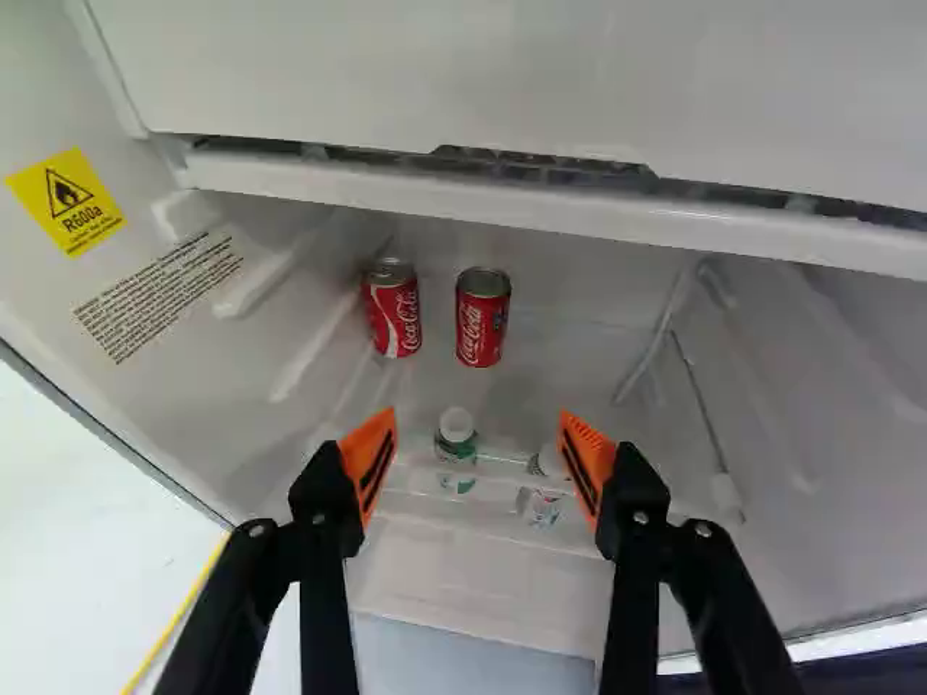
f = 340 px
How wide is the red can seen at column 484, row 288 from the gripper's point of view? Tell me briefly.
Maybe 5.4 cm.
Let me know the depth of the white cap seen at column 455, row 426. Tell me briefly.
That's 39.2 cm.
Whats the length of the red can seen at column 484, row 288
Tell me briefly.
It measures roughly 11.0 cm.
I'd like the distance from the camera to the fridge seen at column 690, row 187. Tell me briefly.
Its depth is about 13.6 cm.
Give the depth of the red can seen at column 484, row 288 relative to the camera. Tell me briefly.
I'd estimate 35.1 cm.
